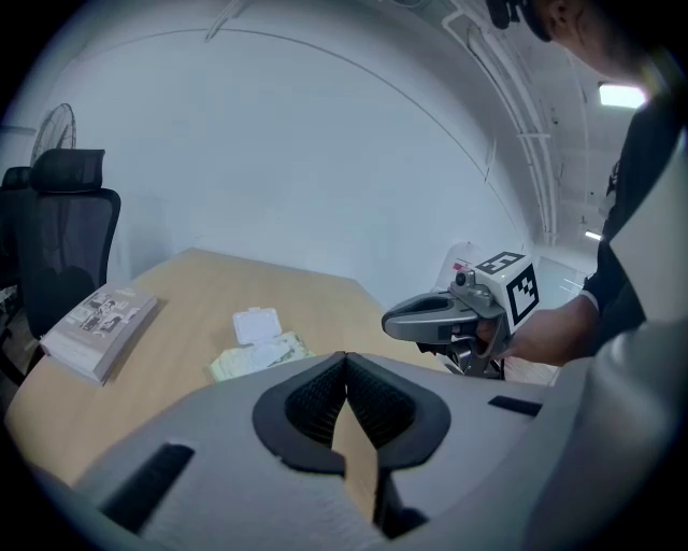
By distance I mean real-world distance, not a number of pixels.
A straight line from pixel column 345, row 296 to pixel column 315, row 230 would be 41.6 centimetres long.
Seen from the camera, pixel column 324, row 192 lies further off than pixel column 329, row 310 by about 24.7 centimetres.
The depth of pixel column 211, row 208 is 66.8 centimetres.
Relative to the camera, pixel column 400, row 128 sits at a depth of 85.7 centimetres.
